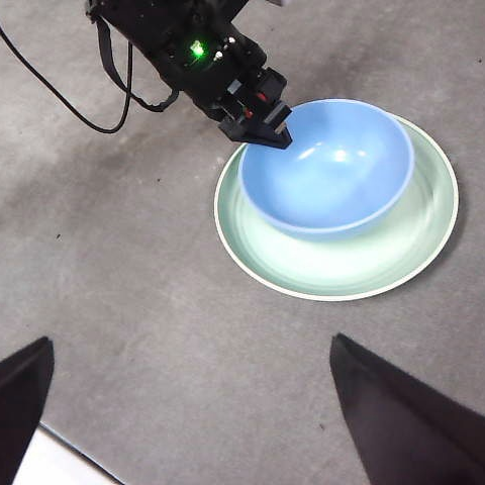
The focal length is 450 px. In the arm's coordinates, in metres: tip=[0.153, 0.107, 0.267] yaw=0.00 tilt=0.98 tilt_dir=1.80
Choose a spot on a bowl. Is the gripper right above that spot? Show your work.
Bowl: pixel (325, 163)
Going straight down, the gripper lands at: (298, 466)
Offset right in the picture ≈ 0.056 m
Offset up in the picture ≈ 0.255 m
Picture right, in the arm's axes = (cos(yaw), sin(yaw)) = (cos(0.00), sin(0.00)) = (1.000, 0.000)
Picture up, in the arm's axes = (-sin(yaw), cos(yaw)) = (0.000, 1.000)
Move = offset right × picture right + offset up × picture up = 0.056 × (1.000, 0.000) + 0.255 × (0.000, 1.000) = (0.056, 0.255) m
Goal = tip + move = (0.153, 0.107) + (0.056, 0.255) = (0.209, 0.362) m
Length of the move = √(0.056² + 0.255²) = 0.261 m
Lined up (within 0.02 m)? 0.261 ≥ 0.02, so no
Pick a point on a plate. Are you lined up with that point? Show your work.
Plate: pixel (346, 267)
Going straight down, the gripper lands at: (298, 466)
Offset right in the picture ≈ 0.056 m
Offset up in the picture ≈ 0.147 m
Picture right, in the arm's axes = (cos(yaw), sin(yaw)) = (cos(0.00), sin(0.00)) = (1.000, 0.000)
Picture up, in the arm's axes = (-sin(yaw), cos(yaw)) = (0.000, 1.000)
Move = offset right × picture right + offset up × picture up = 0.056 × (1.000, 0.000) + 0.147 × (0.000, 1.000) = (0.056, 0.147) m
Goal = tip + move = (0.153, 0.107) + (0.056, 0.147) = (0.209, 0.254) m
Length of the move = √(0.056² + 0.147²) = 0.157 m
Lined up (within 0.02 m)? 0.157 ≥ 0.02, so no
